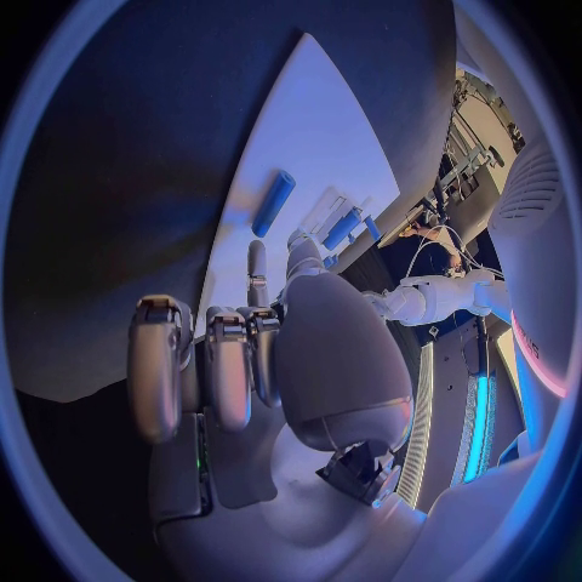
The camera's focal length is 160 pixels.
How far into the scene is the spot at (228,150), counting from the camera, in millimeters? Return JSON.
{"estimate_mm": 79}
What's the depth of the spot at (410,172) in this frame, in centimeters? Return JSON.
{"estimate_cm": 23.9}
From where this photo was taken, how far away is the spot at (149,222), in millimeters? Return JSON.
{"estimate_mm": 80}
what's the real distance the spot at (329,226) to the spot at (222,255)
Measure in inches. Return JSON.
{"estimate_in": 5.2}
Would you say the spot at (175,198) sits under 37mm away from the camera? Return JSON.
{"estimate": false}
